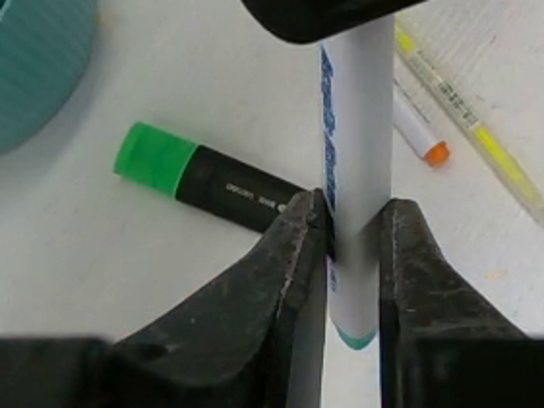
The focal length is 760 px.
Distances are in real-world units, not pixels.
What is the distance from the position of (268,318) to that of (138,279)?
0.908 feet

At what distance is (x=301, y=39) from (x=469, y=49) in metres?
0.277

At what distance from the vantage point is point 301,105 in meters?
0.361

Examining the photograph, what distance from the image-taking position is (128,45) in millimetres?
379

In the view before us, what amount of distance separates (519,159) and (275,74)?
122 millimetres

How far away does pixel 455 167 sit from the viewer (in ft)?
1.131

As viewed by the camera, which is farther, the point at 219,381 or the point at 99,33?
the point at 99,33

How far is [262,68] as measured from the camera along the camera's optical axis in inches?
14.43

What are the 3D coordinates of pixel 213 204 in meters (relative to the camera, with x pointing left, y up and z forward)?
(0.025, 0.001, 0.346)

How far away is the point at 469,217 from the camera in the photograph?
0.340 metres

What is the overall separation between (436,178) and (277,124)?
0.079 metres

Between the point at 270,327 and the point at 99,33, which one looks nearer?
the point at 270,327

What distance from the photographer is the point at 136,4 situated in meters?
0.381

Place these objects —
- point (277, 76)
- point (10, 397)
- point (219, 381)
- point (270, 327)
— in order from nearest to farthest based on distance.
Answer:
point (10, 397) < point (219, 381) < point (270, 327) < point (277, 76)

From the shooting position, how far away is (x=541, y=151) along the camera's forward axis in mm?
339

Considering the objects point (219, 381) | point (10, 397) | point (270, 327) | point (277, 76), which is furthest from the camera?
point (277, 76)

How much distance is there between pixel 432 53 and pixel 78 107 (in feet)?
0.563

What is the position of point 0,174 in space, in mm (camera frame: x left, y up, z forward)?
(125, 15, 377)

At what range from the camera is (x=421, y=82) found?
35.3 cm

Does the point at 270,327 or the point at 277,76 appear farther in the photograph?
the point at 277,76

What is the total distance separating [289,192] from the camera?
344 mm

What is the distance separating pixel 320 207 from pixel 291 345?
5.0 cm

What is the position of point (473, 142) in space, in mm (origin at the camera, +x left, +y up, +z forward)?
(-93, 29, 343)
